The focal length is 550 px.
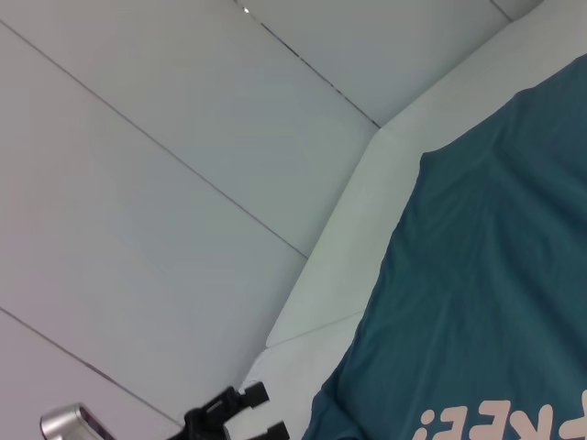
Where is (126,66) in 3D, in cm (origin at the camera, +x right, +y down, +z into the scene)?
(-32.5, -29.6, 105.7)

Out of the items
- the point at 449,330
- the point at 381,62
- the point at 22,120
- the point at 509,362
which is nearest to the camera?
the point at 509,362

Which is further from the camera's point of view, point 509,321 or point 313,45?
point 313,45

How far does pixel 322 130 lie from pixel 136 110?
0.41m

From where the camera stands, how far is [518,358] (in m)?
0.42

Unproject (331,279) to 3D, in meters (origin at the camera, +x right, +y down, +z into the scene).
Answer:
(0.055, 0.093, 0.919)

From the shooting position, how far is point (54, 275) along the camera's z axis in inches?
35.29

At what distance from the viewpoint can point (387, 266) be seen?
735 mm

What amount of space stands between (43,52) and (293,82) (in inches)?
19.88

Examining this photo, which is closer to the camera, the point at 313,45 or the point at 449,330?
the point at 449,330

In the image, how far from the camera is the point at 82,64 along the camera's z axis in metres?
1.02

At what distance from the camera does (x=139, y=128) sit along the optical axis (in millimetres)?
1040

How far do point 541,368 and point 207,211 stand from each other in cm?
76.3

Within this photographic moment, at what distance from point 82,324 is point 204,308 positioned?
208 mm

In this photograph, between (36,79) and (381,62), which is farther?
(381,62)

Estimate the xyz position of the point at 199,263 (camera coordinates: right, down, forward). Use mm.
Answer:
(-182, 75, 1024)

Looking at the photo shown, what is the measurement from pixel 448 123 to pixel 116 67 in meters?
0.61

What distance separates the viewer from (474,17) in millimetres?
1029

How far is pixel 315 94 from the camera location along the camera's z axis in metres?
1.26

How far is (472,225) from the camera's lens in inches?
24.10

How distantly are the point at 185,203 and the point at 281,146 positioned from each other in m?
0.26

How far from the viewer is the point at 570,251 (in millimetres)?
445

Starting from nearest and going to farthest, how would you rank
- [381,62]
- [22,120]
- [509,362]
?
1. [509,362]
2. [22,120]
3. [381,62]
